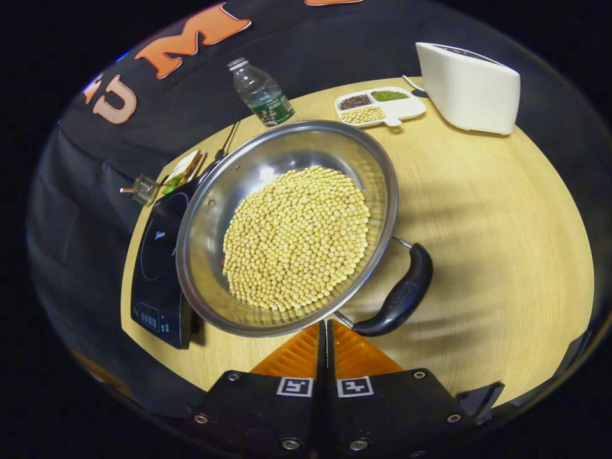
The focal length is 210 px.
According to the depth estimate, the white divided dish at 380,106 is 26.4 cm from the camera.
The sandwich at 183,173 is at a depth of 41.8 cm.
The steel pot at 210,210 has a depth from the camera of 25.7 cm.
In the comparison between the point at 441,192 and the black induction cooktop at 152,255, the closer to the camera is the point at 441,192.
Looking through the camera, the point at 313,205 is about 21.8 cm away.
